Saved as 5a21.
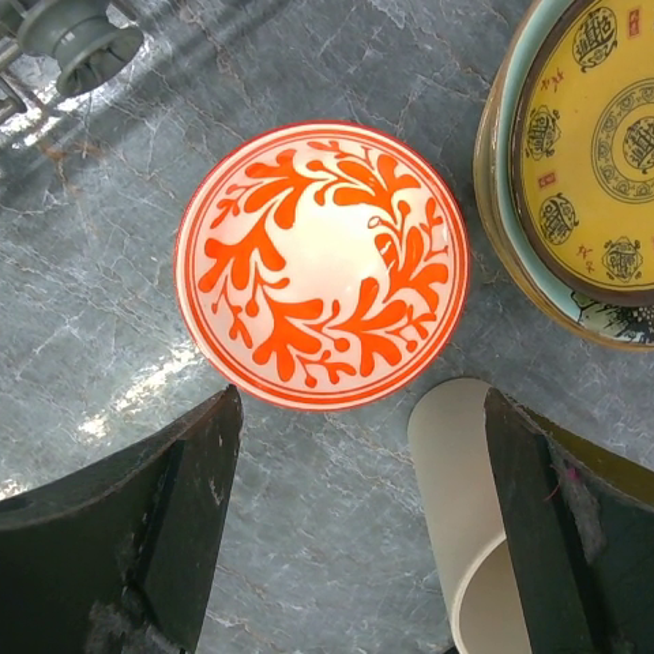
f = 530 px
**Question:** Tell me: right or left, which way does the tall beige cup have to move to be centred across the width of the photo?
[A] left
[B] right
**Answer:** A

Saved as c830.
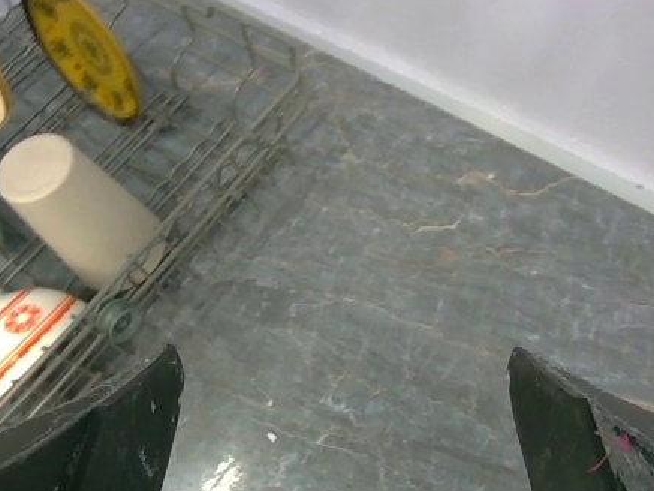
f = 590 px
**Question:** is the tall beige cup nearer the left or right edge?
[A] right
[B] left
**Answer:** B

